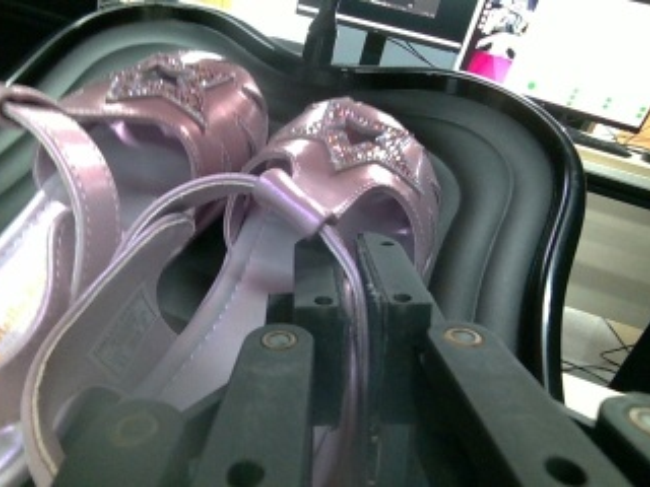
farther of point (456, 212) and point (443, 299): point (456, 212)
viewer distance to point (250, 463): 4.8 cm
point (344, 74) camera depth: 23.5 cm
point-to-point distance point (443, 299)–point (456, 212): 4.6 cm
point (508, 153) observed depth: 21.6 cm
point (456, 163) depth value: 21.2 cm
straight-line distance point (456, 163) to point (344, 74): 7.7 cm
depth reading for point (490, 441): 5.1 cm
